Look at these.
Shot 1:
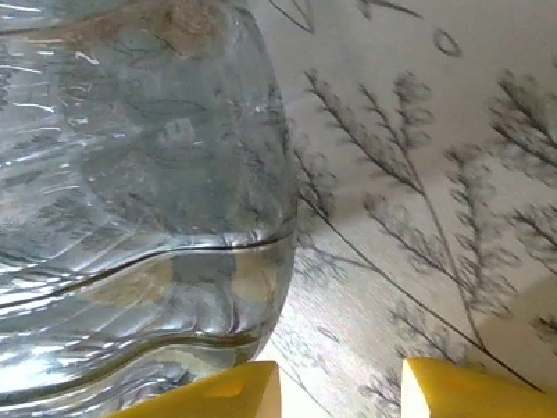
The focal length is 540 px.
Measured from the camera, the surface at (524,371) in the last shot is 0.079 m away.
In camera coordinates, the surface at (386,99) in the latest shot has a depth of 0.078 m.
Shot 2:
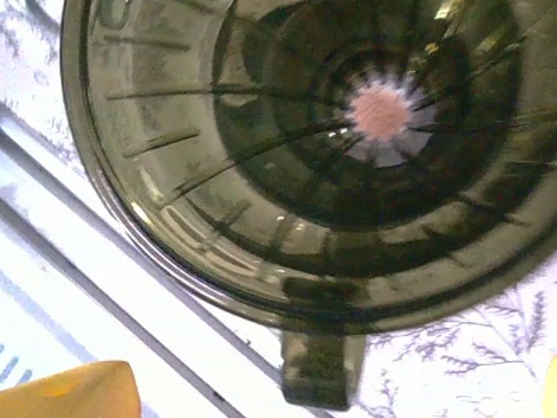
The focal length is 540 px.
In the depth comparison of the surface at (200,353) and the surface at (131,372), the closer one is the surface at (131,372).
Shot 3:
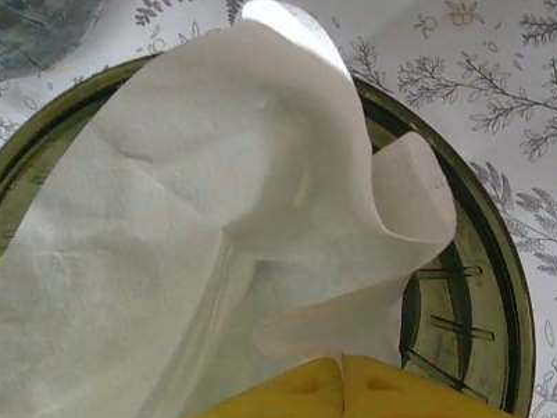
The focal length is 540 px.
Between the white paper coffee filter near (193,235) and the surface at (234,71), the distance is 0.026 m.
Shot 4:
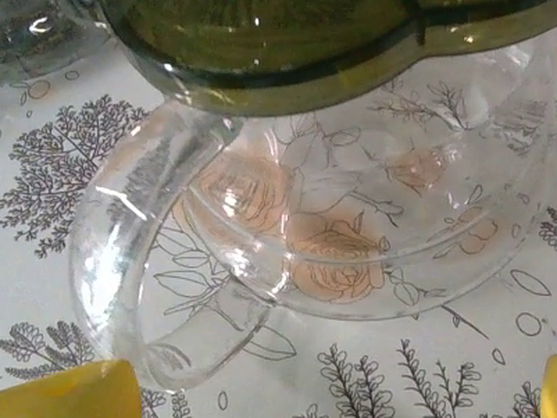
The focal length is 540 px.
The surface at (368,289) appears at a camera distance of 0.152 m.
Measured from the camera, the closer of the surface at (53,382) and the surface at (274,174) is the surface at (53,382).
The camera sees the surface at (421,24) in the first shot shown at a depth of 0.070 m.
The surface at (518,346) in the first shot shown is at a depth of 0.078 m.
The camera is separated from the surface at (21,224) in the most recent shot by 0.191 m.
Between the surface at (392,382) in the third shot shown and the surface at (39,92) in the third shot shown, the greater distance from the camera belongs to the surface at (39,92) in the third shot shown.
